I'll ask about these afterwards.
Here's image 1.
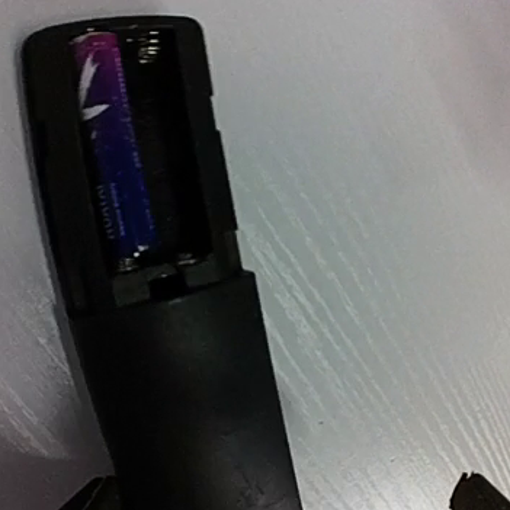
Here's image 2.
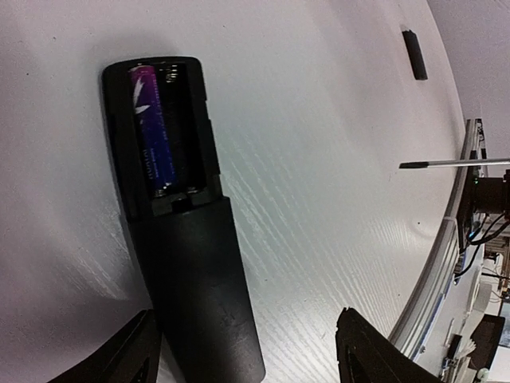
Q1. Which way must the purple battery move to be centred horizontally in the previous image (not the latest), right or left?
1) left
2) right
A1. 2

